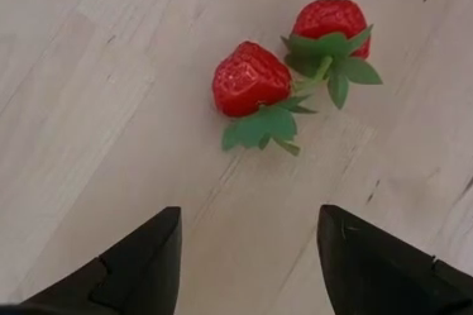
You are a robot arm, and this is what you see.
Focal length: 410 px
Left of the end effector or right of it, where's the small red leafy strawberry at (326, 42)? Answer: The lateral correction needed for the small red leafy strawberry at (326, 42) is to the right.
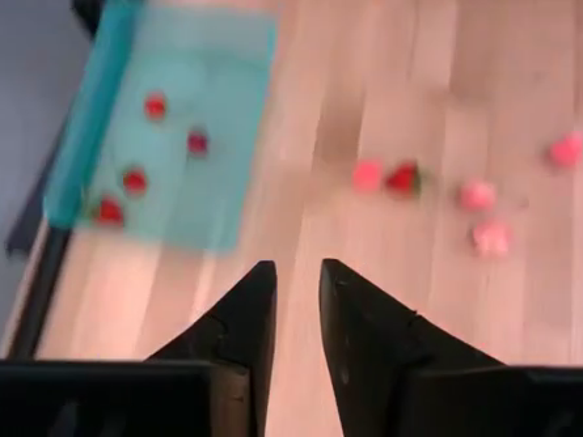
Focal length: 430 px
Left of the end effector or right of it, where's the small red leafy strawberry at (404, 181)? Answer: The lateral correction needed for the small red leafy strawberry at (404, 181) is to the right.
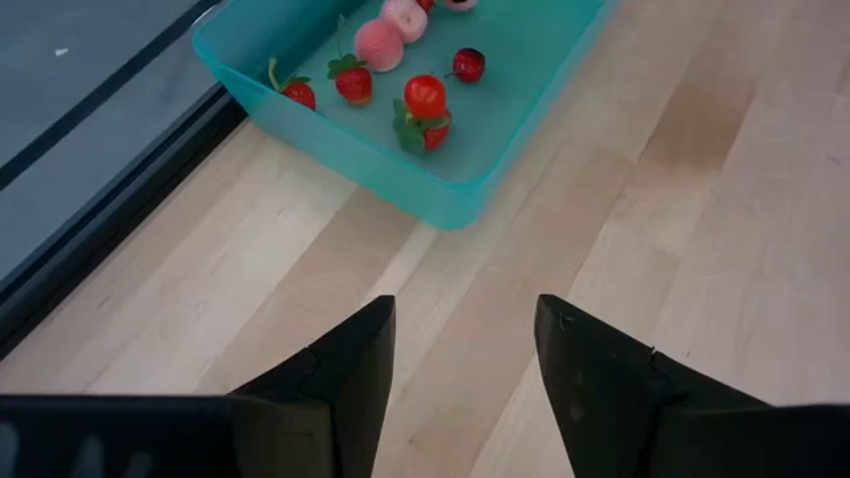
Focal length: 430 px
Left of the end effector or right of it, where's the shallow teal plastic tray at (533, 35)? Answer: The lateral correction needed for the shallow teal plastic tray at (533, 35) is to the right.
